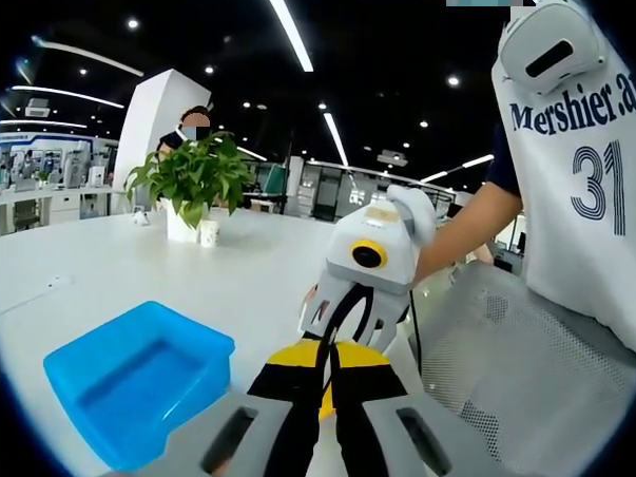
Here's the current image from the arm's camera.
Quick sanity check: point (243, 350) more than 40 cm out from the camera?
No

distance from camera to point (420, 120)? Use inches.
124.1 in

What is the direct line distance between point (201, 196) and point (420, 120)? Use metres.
3.845 m

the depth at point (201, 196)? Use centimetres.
53.8 cm

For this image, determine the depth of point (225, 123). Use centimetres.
409.1 cm

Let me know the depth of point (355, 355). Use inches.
3.6 in

